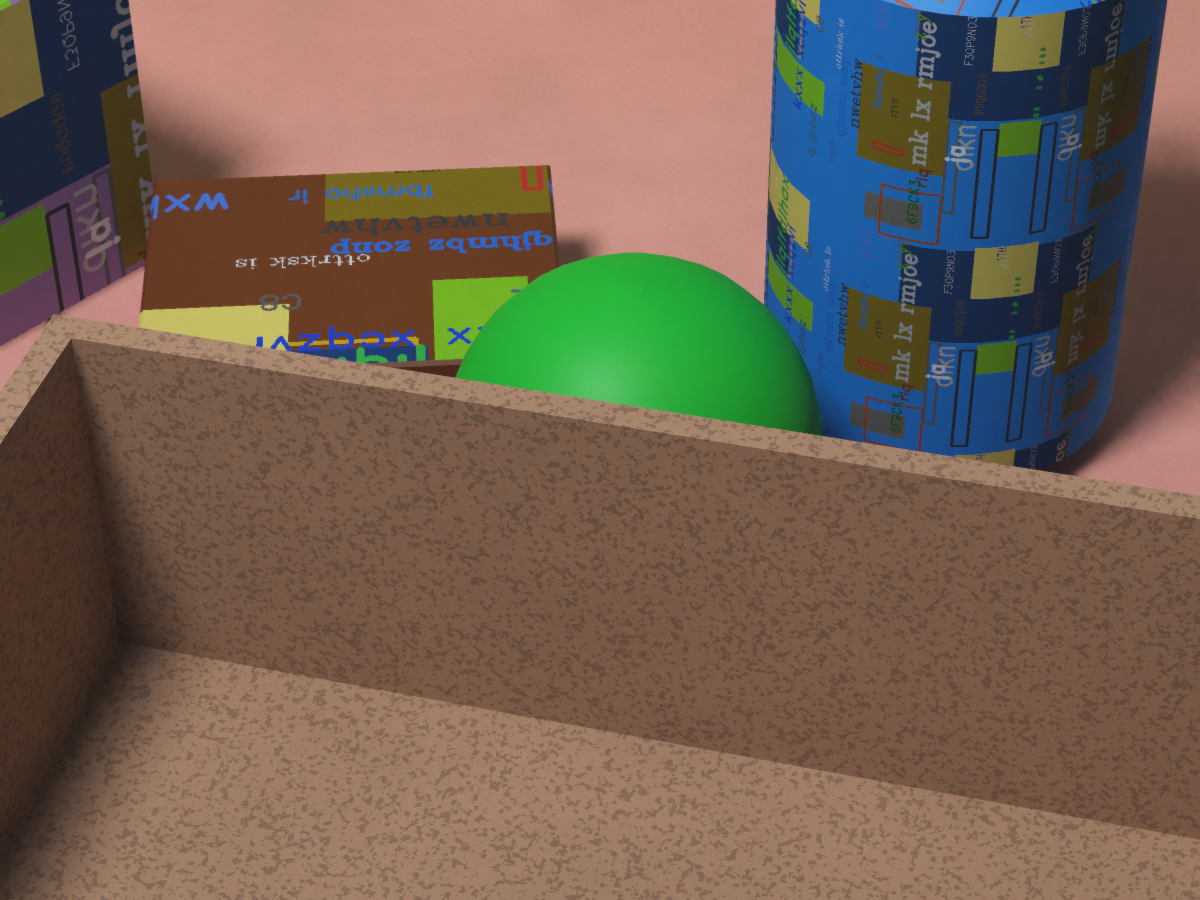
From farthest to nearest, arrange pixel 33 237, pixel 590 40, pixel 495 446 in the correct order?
pixel 590 40 → pixel 33 237 → pixel 495 446

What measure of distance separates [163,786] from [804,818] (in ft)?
0.37

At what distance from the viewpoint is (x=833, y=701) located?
1.605 ft

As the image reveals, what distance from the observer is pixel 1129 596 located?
45.7 centimetres

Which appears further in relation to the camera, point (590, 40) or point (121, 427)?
point (590, 40)

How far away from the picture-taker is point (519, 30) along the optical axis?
0.70 m

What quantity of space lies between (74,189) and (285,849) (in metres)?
0.18

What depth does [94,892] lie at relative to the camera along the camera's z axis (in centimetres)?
48.0

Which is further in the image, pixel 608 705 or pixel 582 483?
pixel 608 705

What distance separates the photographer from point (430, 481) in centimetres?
48.1

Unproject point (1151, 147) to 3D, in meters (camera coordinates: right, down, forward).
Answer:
(0.131, -0.072, 0.663)

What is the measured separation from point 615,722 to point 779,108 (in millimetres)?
122

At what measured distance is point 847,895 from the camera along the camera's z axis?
47.8cm

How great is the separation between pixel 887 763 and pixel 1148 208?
0.20 metres

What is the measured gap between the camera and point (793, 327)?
0.56 meters

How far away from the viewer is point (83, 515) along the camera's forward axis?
500 mm

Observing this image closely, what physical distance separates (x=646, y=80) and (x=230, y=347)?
232 mm

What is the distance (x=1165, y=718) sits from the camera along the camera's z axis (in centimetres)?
47.2

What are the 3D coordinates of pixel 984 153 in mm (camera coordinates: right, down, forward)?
(70, -54, 506)

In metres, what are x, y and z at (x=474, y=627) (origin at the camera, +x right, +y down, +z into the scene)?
(-0.022, 0.032, 0.501)

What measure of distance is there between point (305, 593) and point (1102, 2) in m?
0.18

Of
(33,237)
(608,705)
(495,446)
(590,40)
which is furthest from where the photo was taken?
(590,40)

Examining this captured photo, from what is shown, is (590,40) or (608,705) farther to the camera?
(590,40)
